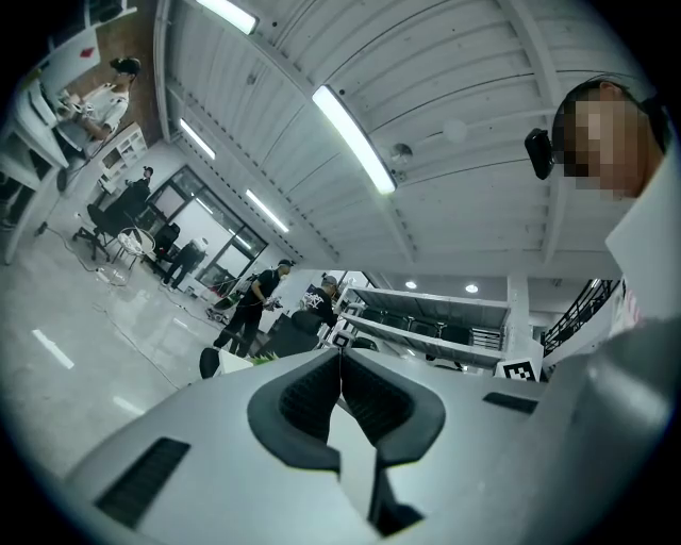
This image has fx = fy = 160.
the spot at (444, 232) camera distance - 84 in
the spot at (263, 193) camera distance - 134 in
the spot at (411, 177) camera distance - 68 in
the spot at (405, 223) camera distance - 93 in
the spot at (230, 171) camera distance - 130 in
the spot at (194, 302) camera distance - 127 in
